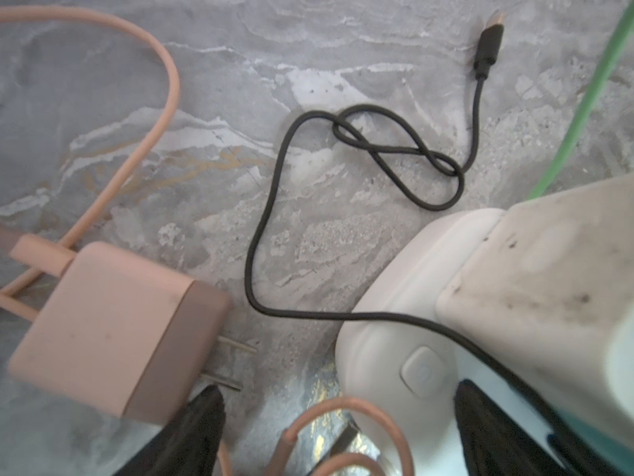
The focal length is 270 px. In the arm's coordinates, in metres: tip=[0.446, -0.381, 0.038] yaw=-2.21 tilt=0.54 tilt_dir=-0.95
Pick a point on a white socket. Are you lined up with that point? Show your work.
White socket: at (380, 321)
Where the gripper would land: (336, 396)
Gap right in the image ≈ 0.014 m
Gap up in the image ≈ 0.024 m
Image right, in the arm's axes = (cos(yaw), sin(yaw)) = (cos(-2.21), sin(-2.21)) = (-0.597, -0.803)
Image up, in the arm's axes = (-sin(yaw), cos(yaw)) = (0.803, -0.597)
Move = gap right × image right + gap up × image up = 0.014 × (-0.597, -0.803) + 0.024 × (0.803, -0.597) = (0.011, -0.026) m
Goal = tip + move = (0.446, -0.381) + (0.011, -0.026) = (0.457, -0.407) m
Distance to move = √(0.011² + (-0.026)²) = 0.028 m
Lined up (within 0.02 m)? 0.028 ≥ 0.02, so no
